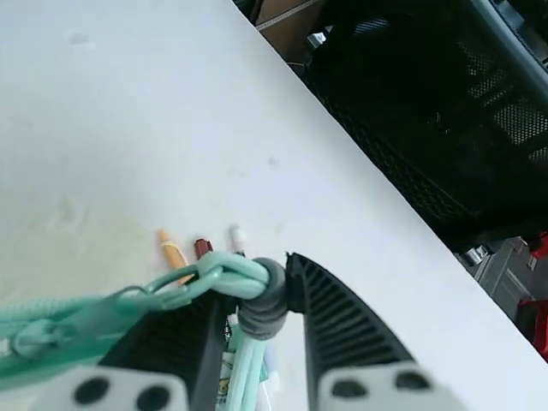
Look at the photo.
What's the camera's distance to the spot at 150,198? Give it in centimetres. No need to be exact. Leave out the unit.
35
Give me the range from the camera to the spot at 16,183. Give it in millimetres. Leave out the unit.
302
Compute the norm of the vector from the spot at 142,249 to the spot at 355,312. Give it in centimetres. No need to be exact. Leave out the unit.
26
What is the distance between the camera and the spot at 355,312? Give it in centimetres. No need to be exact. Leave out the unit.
10
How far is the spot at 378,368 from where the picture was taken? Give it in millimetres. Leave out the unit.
82
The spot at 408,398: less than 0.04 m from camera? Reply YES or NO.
NO.
